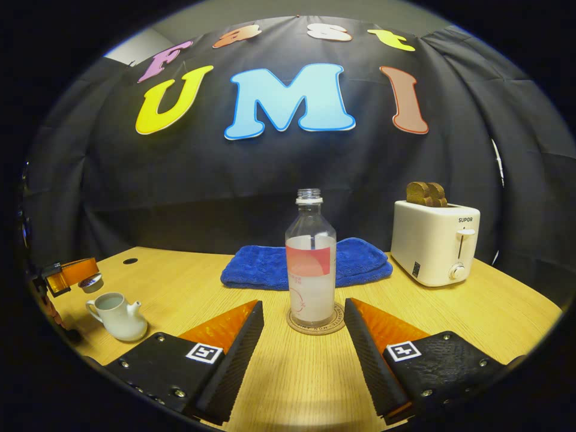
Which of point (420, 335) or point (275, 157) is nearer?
point (420, 335)

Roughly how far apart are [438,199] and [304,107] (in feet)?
1.435

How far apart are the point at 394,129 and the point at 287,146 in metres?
0.333

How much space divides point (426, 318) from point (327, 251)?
0.206m

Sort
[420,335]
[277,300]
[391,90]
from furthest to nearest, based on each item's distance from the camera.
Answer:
[391,90] → [277,300] → [420,335]

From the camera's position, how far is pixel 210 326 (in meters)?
0.093

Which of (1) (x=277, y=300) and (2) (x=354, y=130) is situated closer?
(1) (x=277, y=300)

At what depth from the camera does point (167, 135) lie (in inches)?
18.66

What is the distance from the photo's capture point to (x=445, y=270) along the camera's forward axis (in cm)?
23.3

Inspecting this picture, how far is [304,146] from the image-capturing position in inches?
18.47

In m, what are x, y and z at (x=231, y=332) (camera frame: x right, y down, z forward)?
(-0.036, 0.079, 0.090)

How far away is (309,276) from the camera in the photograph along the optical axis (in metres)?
0.198

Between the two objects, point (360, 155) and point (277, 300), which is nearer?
point (277, 300)

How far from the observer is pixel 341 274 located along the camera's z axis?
1.104 ft

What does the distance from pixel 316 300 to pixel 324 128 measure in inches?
18.43

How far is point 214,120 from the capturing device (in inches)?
18.25

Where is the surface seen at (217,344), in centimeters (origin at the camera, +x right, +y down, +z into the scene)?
(-4.0, 7.8, 7.5)

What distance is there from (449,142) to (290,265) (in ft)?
2.344

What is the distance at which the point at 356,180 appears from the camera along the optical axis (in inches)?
18.76

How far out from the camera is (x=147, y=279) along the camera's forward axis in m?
0.344

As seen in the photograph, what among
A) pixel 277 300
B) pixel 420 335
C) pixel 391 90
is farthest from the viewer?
pixel 391 90

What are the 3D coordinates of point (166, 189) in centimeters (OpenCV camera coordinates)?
(-38.8, -9.8, 50.7)

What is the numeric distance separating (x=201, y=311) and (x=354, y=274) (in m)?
0.292
